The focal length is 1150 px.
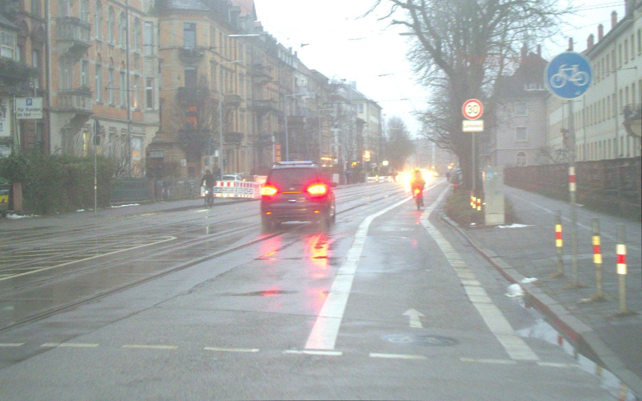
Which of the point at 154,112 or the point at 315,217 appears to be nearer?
the point at 315,217

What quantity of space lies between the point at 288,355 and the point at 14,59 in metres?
41.2

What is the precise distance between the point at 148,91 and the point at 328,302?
65.8 meters

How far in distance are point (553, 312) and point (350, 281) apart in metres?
2.87

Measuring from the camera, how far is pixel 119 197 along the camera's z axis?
50964 mm

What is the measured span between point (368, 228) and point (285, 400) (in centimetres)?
2112

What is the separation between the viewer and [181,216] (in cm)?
6895

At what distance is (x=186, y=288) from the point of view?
49.1 ft

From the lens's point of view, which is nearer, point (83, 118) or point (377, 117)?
point (377, 117)

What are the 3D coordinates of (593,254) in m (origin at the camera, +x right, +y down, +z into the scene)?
(3.37, 0.70, 14.05)

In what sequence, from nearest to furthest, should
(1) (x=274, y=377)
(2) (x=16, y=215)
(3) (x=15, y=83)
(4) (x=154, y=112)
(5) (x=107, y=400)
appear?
(5) (x=107, y=400), (1) (x=274, y=377), (2) (x=16, y=215), (3) (x=15, y=83), (4) (x=154, y=112)

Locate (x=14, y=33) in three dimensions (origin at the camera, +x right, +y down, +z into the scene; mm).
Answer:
(-13119, -6962, 49373)

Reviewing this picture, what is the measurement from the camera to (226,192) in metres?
68.9

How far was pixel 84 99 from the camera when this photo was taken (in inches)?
2443

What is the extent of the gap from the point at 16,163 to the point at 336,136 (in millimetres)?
13137

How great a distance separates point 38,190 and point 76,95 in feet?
69.9

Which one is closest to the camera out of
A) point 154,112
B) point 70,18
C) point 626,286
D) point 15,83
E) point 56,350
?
point 56,350

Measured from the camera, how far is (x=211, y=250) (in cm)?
6899

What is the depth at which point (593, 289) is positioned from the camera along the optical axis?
14080 millimetres

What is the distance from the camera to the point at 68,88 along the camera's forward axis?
62.0m

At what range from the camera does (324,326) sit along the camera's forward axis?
37.5ft

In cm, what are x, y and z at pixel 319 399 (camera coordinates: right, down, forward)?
(0, 139, 788)

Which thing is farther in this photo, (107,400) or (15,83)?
(15,83)
